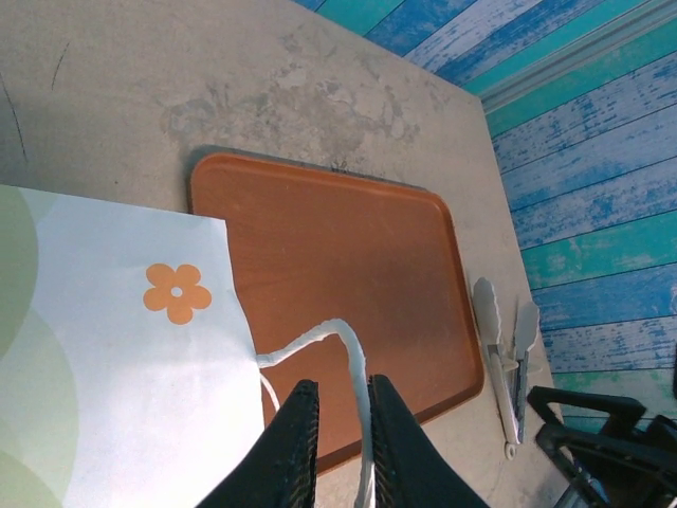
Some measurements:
The left-right offset of the brown tray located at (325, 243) with respect to the end effector is 0.7 inches to the left.
The scene depth at the brown tray is 16.0 inches.
